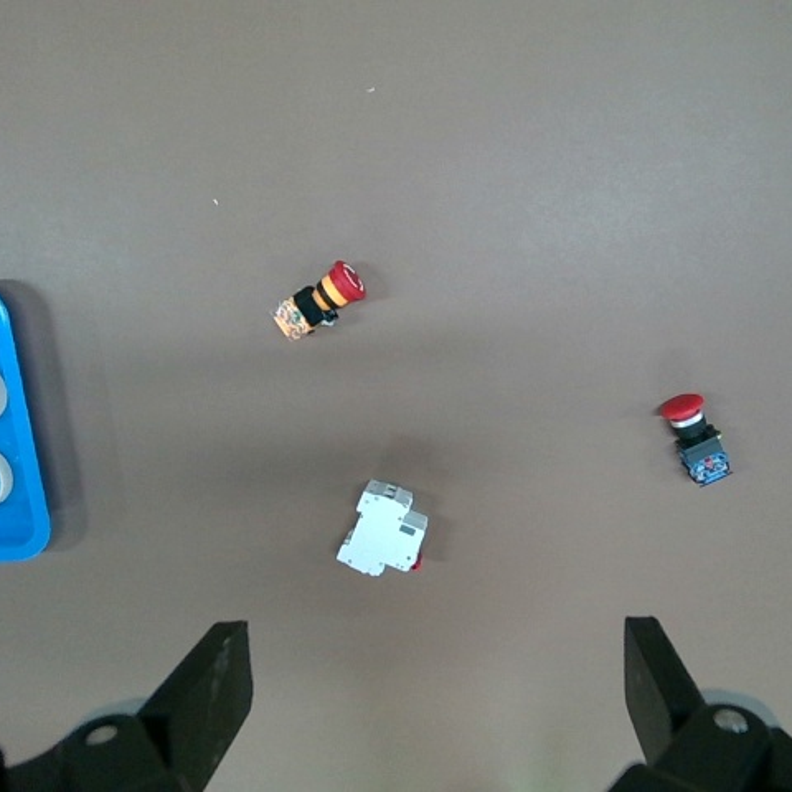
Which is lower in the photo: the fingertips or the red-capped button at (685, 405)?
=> The fingertips.
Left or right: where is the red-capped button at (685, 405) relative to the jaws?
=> Right.
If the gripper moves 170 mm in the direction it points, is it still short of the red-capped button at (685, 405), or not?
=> Yes.
